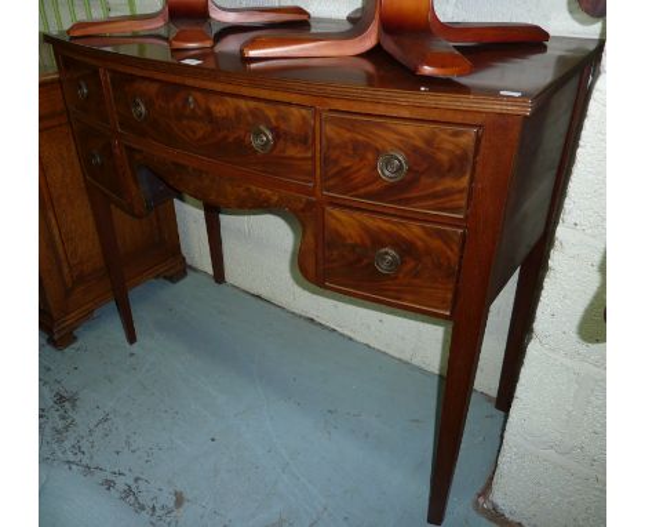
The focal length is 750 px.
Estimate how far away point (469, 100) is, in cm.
114.1
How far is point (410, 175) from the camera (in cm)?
123.3
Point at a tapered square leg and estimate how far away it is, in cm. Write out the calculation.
Location: (521, 323)
Opposite edges: (500, 410), (542, 239)
Size in pixels = √((542 − 500)² + (410 − 239)²) = 176 px
Physical size ≈ 40.4 cm
Distance from the camera = focal length × physical size / size in pixels = 750 × 40.4 / 176 = 172.2 cm
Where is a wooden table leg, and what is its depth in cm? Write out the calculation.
Location: (539, 254)
Opposite edges: (498, 409), (594, 64)
Size in pixels = √((594 − 498)² + (409 − 64)²) = 358 px
Physical size ≈ 81.0 cm
Distance from the camera = focal length × physical size / size in pixels = 750 × 81.0 / 358 = 169.7 cm
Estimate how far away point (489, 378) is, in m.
1.954
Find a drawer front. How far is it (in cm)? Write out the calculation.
Location: (219, 126)
Opposite edges: (115, 97), (312, 151)
Size in pixels = √((312 − 115)² + (151 − 97)²) = 204 px
Physical size ≈ 37.9 cm
Distance from the camera = focal length × physical size / size in pixels = 750 × 37.9 / 204 = 139.3 cm
